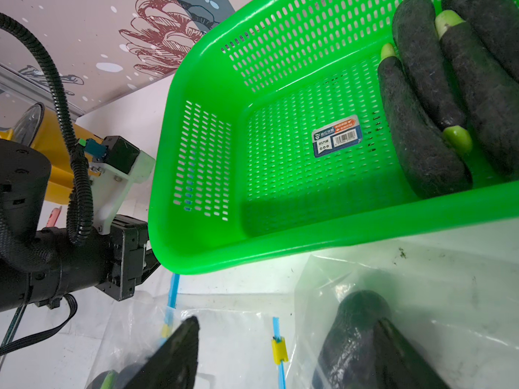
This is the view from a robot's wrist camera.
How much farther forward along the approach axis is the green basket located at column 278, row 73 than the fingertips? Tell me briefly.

29.1 cm in the pointing direction.

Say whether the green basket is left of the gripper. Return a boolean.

True

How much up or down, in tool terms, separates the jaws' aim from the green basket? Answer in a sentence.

Shift 6.8 cm up to line up.

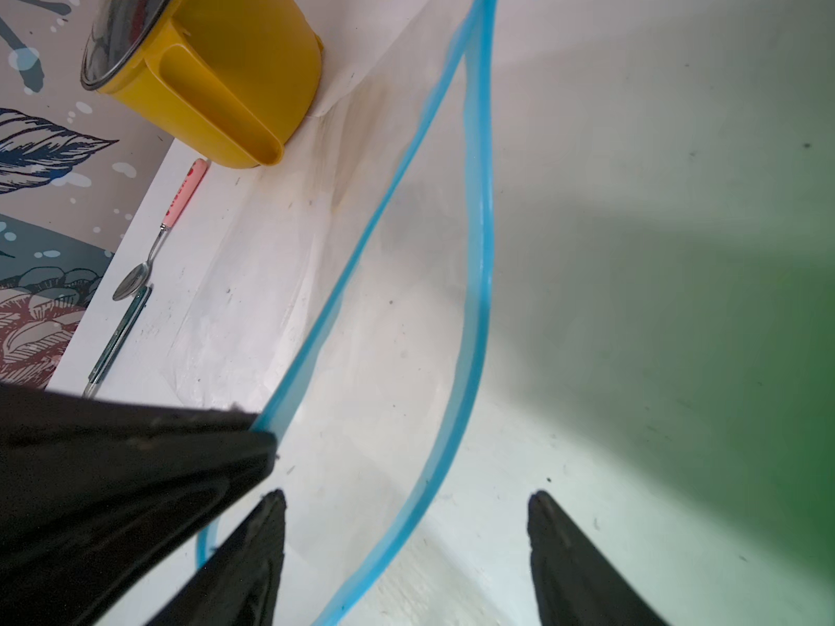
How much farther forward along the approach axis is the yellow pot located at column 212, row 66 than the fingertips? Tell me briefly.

22.8 cm in the pointing direction.

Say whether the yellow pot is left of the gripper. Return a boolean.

True

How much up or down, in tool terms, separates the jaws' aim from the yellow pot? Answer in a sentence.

Shift 12.0 cm up to line up.

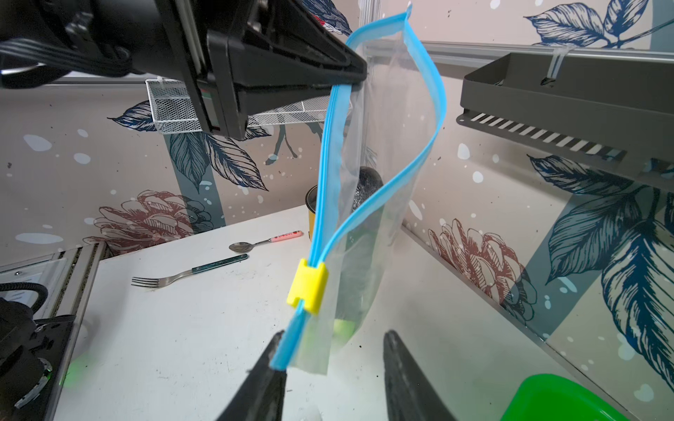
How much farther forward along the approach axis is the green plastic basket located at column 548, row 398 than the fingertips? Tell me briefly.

10.5 cm in the pointing direction.

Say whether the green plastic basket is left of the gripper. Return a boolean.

False

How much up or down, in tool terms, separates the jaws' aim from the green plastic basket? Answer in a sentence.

Shift 24.3 cm down to line up.

